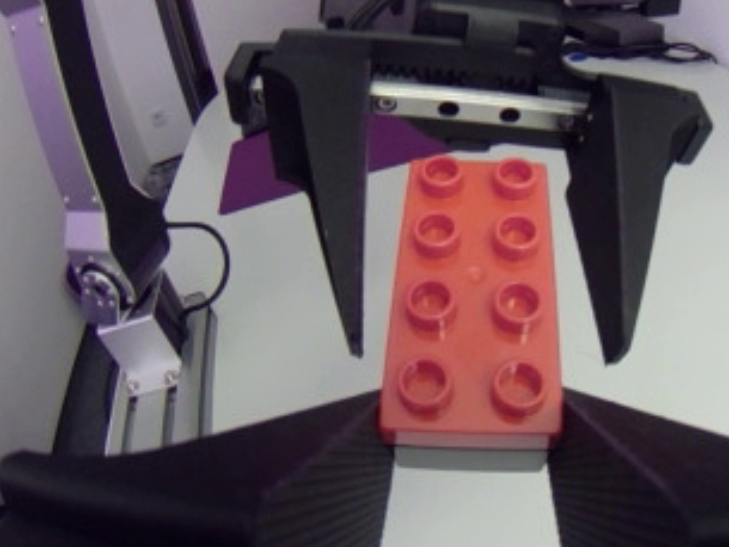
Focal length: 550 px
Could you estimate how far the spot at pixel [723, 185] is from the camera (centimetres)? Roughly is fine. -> 52 centimeters
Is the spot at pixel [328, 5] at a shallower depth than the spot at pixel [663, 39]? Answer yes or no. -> no
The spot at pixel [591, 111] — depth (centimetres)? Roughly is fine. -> 15 centimeters
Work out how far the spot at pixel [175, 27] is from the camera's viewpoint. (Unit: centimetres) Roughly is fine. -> 241 centimeters
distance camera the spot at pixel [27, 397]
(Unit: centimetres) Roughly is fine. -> 151 centimeters
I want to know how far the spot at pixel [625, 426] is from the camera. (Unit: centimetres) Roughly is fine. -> 7 centimeters
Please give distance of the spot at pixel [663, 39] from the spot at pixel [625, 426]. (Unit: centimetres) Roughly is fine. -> 106 centimeters
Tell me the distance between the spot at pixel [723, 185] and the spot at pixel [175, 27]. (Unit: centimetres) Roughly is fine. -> 259 centimeters
